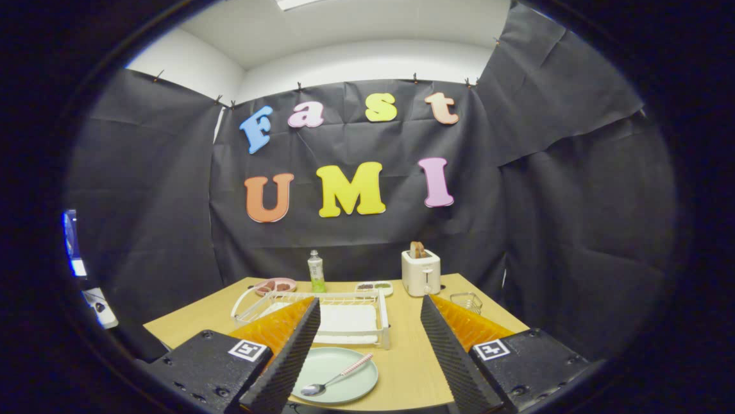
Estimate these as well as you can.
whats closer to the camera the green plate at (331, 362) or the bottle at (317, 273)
the green plate
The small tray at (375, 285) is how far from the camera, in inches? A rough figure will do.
34in
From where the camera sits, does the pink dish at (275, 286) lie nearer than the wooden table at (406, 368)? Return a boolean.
false
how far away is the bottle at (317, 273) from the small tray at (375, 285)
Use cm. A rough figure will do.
27cm
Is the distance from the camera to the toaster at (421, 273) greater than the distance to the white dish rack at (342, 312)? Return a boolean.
true
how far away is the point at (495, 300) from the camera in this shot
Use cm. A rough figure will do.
96cm
